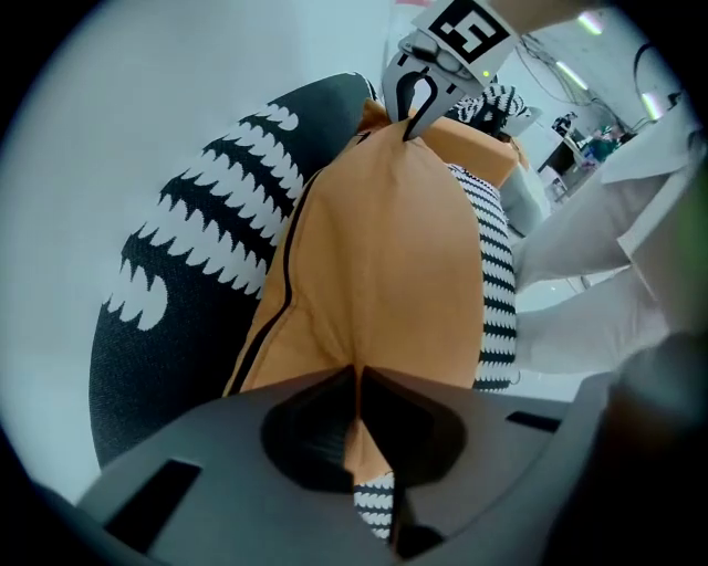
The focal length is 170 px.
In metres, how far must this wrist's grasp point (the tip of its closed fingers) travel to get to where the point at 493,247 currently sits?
0.545

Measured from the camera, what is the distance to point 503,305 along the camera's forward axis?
364mm

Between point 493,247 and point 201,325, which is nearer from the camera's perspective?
point 201,325

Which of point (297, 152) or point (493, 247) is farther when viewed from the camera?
point (493, 247)

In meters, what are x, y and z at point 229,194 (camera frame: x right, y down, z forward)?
(-0.126, -0.089, 0.132)

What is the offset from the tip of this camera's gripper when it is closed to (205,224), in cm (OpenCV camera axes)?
(-14.5, -10.7, 0.8)

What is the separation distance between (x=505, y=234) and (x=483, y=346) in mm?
403

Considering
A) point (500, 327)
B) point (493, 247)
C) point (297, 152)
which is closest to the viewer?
point (297, 152)

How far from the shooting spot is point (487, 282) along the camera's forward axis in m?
0.375

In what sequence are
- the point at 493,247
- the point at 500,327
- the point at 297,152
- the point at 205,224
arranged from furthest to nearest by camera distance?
the point at 493,247 > the point at 500,327 > the point at 297,152 > the point at 205,224

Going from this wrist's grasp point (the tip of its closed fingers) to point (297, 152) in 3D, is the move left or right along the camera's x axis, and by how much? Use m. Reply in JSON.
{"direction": "left", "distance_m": 0.090}

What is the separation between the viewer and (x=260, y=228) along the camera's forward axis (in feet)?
0.573

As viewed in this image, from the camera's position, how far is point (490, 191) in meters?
0.506

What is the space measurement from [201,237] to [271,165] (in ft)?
0.388

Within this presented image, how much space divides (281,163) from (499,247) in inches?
23.80

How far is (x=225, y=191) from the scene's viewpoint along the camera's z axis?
0.420ft

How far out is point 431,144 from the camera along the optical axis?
0.475m

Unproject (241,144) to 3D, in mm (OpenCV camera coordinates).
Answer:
(-125, -153, 130)

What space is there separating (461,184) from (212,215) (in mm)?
682

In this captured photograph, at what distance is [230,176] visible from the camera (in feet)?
0.424

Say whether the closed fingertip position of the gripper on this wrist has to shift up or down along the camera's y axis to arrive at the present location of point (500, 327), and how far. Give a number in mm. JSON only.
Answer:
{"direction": "down", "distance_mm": 62}

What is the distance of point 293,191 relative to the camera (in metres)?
0.209

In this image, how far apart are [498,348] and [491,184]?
648 mm

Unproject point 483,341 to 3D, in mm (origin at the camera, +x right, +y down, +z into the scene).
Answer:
(303, 137, 325)

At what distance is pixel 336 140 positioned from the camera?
0.267 meters

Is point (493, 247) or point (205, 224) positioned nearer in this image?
point (205, 224)

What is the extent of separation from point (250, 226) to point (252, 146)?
3.73 inches
